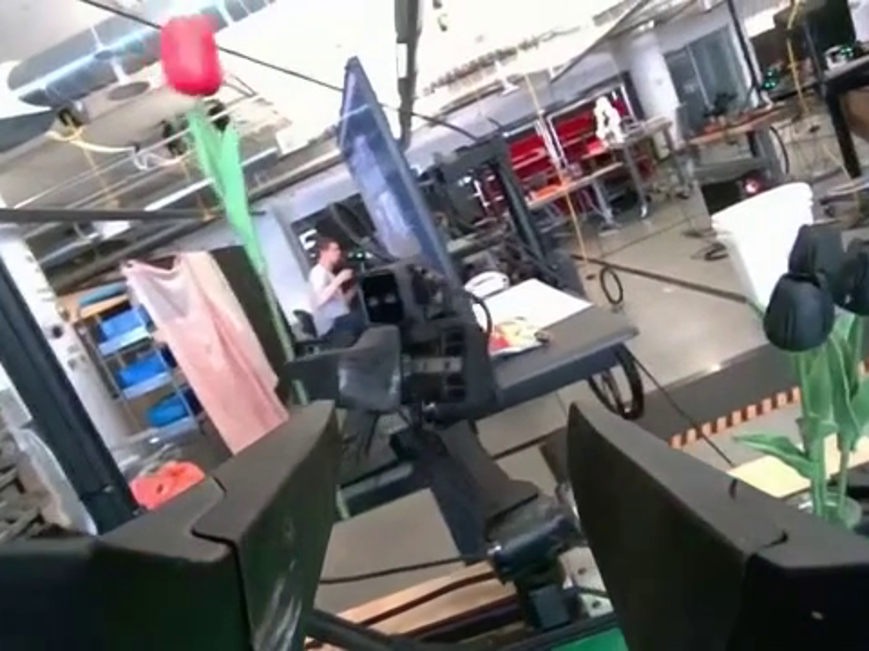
Moving straight along its axis, the tool tip reaches the level of the flower seen at column 801, row 308 after 0.21 m.
Relative to the jaws, the side-to-side position of the flower seen at column 801, row 308 is 0.21 m to the right.
